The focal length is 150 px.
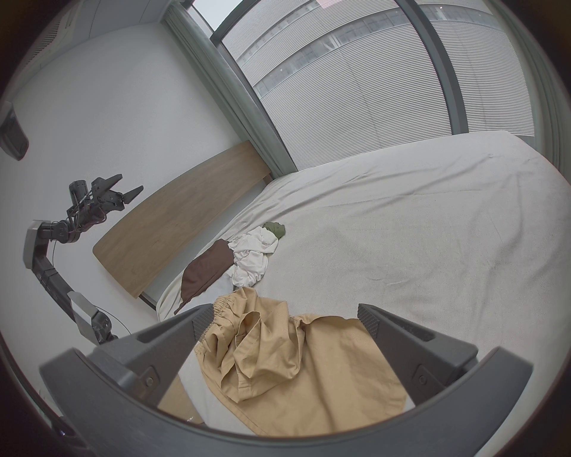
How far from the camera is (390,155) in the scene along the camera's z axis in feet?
2.282

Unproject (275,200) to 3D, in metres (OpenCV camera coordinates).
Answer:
(-0.057, -0.174, 0.950)

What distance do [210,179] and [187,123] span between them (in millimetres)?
550

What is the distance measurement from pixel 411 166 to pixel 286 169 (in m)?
1.065

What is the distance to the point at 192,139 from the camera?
1.018 meters

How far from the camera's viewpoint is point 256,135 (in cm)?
124.1

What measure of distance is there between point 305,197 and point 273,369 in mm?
707

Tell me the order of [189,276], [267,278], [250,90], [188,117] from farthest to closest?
[250,90], [188,117], [189,276], [267,278]

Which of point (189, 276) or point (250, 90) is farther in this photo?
point (250, 90)

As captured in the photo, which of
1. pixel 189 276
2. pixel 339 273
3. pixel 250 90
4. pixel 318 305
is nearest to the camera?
pixel 318 305

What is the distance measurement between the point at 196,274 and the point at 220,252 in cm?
14.3

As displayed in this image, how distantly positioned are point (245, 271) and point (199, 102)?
152.7 centimetres

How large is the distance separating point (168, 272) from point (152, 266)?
11.7 cm

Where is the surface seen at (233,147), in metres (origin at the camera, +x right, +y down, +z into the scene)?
(-0.448, -0.716, 1.220)

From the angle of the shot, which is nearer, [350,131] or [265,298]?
[265,298]

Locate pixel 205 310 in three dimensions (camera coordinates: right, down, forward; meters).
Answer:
(-0.048, 0.049, 0.080)

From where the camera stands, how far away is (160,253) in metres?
0.784

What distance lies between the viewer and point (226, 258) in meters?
0.601

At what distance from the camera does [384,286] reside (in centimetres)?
25.8

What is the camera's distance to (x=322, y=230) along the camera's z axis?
50.1 centimetres

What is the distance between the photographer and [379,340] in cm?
6.4

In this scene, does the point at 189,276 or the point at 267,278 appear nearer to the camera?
the point at 267,278

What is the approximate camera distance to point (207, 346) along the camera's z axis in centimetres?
25.5
